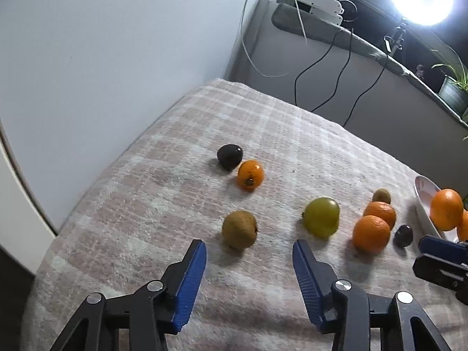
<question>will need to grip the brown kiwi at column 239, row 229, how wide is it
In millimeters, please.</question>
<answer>~24 mm</answer>
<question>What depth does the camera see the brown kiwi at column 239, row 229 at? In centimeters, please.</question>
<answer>~13.6 cm</answer>
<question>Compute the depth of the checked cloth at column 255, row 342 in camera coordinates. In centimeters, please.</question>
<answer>~10.6 cm</answer>
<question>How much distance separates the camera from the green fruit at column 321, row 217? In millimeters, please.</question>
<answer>~170 mm</answer>
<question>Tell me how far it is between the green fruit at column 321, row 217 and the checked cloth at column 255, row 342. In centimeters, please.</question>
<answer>~10.9 cm</answer>
